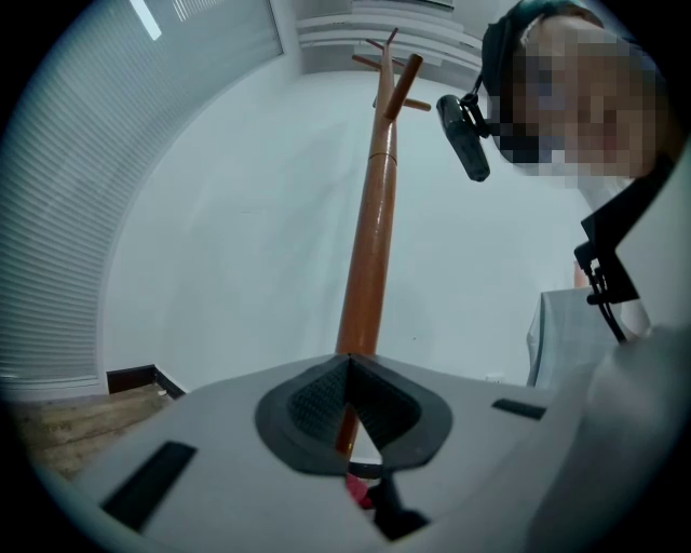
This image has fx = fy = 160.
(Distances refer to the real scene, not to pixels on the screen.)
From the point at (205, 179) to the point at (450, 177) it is 101.9 cm.
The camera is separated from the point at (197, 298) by 41.4 cm.
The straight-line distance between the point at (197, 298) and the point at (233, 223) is 27.8 cm.
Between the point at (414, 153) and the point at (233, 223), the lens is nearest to the point at (233, 223).
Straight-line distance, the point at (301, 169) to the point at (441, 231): 54.3 cm.
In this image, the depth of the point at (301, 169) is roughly 52.6 cm.
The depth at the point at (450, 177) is 54.2 cm.
